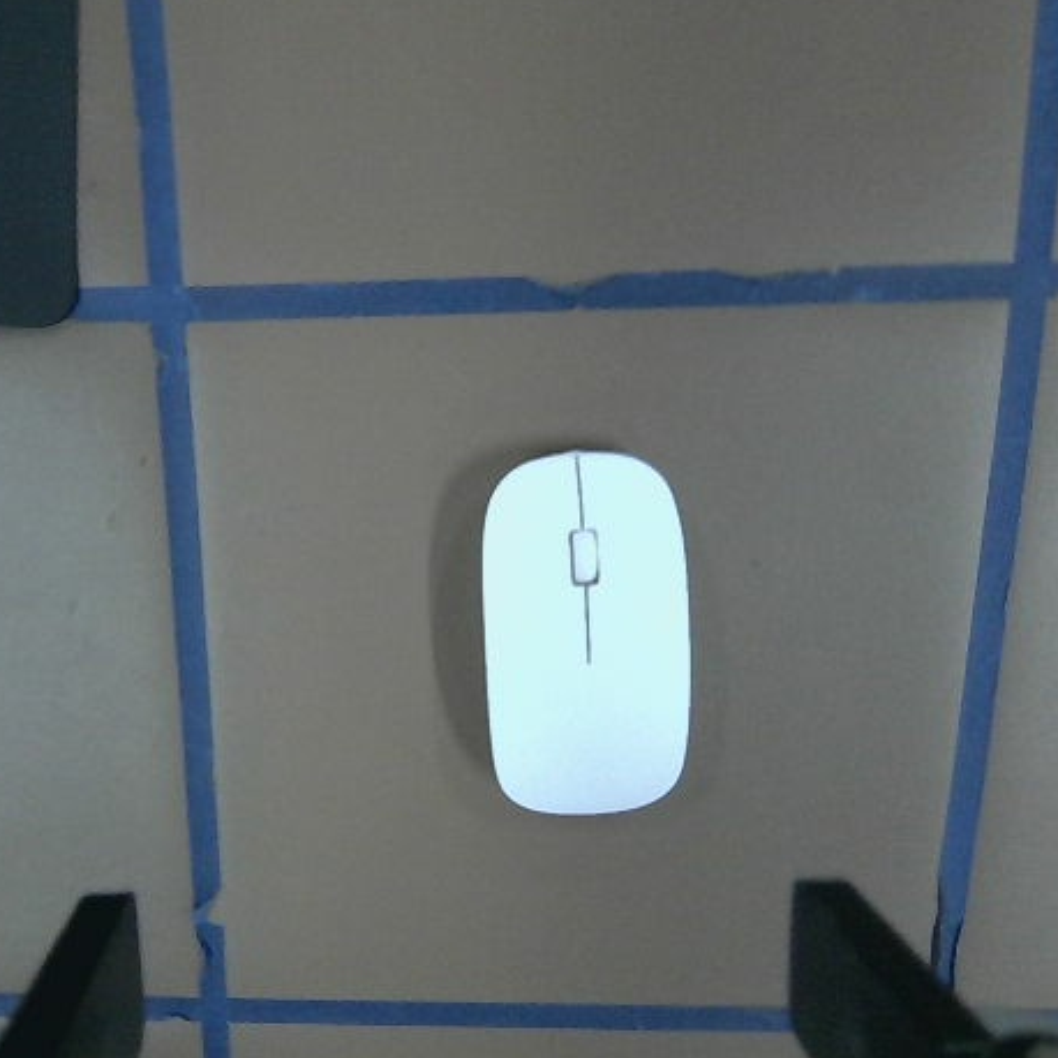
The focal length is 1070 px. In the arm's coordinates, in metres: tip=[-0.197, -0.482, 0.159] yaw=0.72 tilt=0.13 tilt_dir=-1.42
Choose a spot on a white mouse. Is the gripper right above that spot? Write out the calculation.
White mouse: pixel (583, 634)
Spot straight below the gripper: (460, 600)
Gap right in the picture ≈ 0.035 m
Gap up in the picture ≈ -0.005 m
Picture right, in the arm's axes = (cos(yaw), sin(yaw)) = (cos(0.72), sin(0.72)) = (0.752, 0.659)
Picture up, in the arm's axes = (-sin(yaw), cos(yaw)) = (-0.659, 0.752)
Move = gap right × picture right + gap up × picture up = 0.035 × (0.752, 0.659) + (-0.005) × (-0.659, 0.752) = (0.030, 0.019) m
Target = tip + move = (-0.197, -0.482) + (0.030, 0.019) = (-0.167, -0.463) m
Distance to move = √(0.030² + 0.019²) = 0.036 m
Lined up (within 0.02 m)? 0.036 ≥ 0.02, so no
